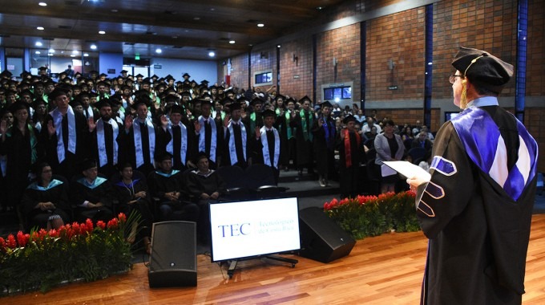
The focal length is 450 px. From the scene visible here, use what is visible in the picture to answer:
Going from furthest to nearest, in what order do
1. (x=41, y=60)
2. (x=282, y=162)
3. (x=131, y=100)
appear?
(x=41, y=60), (x=131, y=100), (x=282, y=162)

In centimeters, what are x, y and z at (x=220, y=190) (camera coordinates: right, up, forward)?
(-67, -49, 578)

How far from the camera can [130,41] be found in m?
19.0

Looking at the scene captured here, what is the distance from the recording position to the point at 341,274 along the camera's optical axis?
13.1ft

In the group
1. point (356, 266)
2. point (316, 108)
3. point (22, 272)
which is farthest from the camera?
point (316, 108)

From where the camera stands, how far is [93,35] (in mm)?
18203

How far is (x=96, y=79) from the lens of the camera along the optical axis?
13.0m

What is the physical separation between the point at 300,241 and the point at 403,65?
9.23m

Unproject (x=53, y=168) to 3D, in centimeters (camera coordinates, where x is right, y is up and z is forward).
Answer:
(-285, -20, 588)

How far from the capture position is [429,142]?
29.8ft

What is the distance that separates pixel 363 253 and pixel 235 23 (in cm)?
1379

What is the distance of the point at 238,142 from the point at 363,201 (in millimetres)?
2441

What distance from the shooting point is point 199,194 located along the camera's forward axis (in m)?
5.60

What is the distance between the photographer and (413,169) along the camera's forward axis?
1789 millimetres

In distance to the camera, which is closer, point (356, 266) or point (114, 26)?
point (356, 266)

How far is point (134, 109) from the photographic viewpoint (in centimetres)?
684

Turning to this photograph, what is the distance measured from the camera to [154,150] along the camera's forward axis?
6375 millimetres

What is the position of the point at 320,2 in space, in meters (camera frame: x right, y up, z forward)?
(1.51, 4.75, 14.27)

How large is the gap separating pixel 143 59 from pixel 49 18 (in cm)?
917

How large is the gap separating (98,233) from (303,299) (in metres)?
1.86

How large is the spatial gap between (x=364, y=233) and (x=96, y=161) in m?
3.50

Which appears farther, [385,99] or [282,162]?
[385,99]

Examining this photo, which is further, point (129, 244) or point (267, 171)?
point (267, 171)
